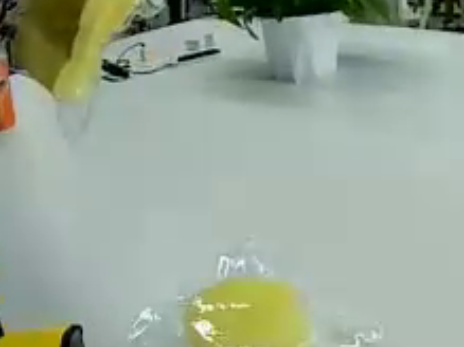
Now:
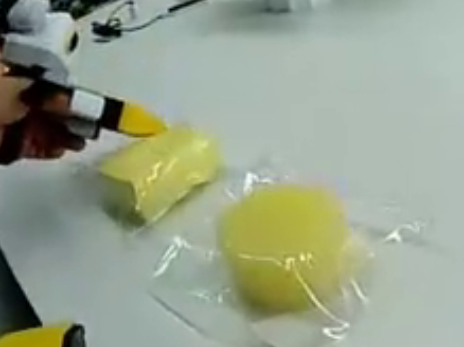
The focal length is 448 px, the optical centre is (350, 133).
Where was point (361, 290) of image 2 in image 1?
out of view
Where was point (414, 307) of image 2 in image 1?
out of view
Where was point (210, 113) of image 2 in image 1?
[200, 182]
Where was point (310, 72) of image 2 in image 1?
[302, 154]
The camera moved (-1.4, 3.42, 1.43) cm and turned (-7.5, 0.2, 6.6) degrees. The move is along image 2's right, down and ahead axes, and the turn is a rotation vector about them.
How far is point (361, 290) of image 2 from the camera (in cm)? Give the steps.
Same point in image 1: out of view, so can't triangulate
Depth ≈ 25.2 cm
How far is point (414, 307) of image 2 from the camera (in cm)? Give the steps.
Same point in image 1: out of view, so can't triangulate
Depth ≈ 23.5 cm
